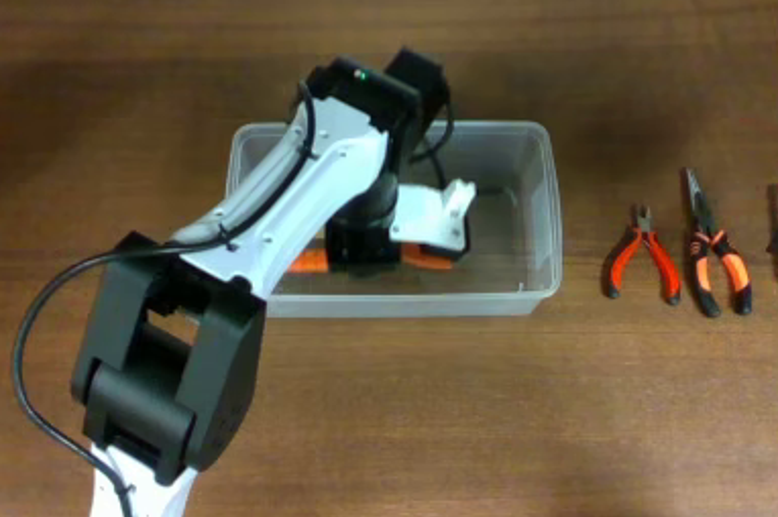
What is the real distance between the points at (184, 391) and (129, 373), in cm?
4.0
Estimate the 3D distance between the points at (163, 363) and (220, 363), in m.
0.05
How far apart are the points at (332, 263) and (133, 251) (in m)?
0.29
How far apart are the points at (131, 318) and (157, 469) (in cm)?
9.6
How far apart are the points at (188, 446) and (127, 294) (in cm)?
9.4
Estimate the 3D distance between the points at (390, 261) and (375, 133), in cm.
19.7
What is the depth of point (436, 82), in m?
0.76
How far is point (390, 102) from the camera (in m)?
0.64
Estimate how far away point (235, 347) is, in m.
0.50
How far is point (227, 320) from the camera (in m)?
0.50
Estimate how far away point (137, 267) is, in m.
0.51
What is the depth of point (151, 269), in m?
0.51
